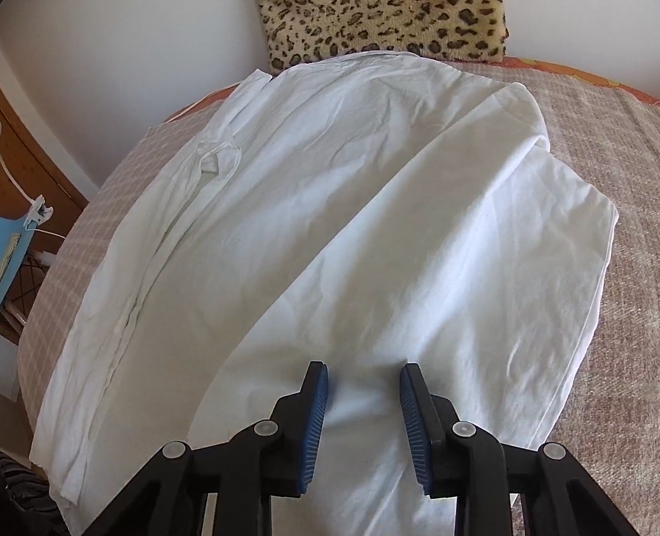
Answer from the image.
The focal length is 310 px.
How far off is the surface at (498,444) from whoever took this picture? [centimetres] 6.0 centimetres
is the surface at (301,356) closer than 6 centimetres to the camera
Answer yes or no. no
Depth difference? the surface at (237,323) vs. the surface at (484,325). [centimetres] 4.7 centimetres
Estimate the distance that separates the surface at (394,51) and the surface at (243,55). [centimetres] 37.8 centimetres
